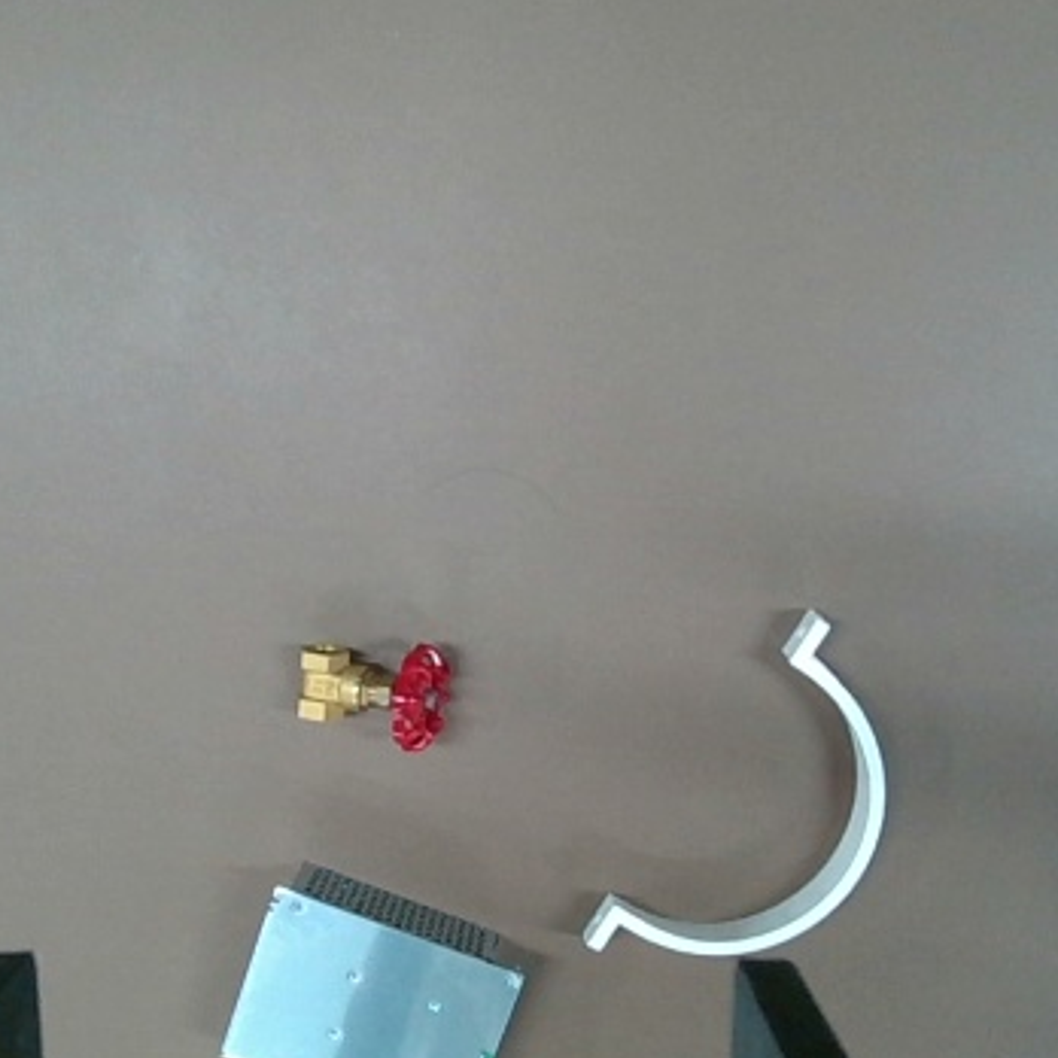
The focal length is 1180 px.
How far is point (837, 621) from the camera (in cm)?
57.5
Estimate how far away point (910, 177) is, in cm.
54.5
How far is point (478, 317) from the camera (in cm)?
57.0
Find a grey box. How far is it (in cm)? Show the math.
Location: (378, 998)
Edge pixels: (254, 956), (500, 1045)
Size in pixels = √((500 − 254)² + (1045 − 956)²) = 262 px
Physical size ≈ 12.9 cm
Distance = focal length × physical size ÷ size in pixels = 1180 × 12.9 ÷ 262 = 58.1 cm
